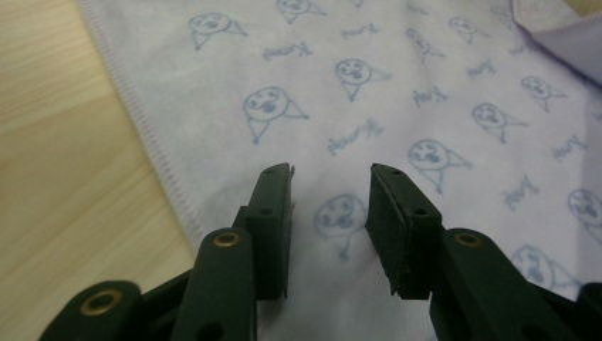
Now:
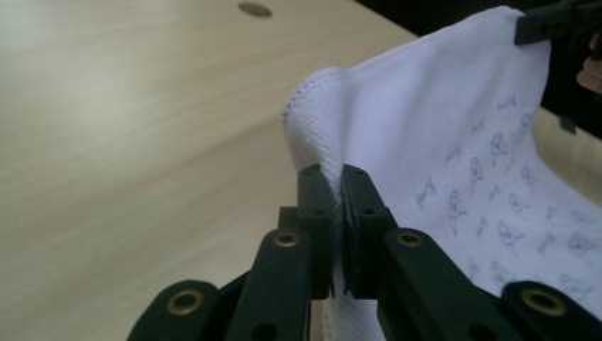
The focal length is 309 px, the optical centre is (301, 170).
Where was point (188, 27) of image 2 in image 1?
out of view
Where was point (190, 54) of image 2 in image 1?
out of view
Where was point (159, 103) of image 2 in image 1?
out of view
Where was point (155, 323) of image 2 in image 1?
on the gripper
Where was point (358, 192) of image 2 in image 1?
on the gripper
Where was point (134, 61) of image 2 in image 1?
out of view
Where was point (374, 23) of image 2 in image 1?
out of view
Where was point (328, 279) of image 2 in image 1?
on the gripper
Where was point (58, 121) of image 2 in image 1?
out of view
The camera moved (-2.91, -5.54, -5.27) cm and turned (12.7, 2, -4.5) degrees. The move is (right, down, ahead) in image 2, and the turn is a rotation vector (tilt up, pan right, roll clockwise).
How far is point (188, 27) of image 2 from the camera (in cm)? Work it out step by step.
Same point in image 1: out of view, so can't triangulate
Estimated depth ≈ 35.0 cm
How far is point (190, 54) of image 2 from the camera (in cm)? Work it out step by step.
Same point in image 1: out of view, so can't triangulate
Estimated depth ≈ 31.4 cm
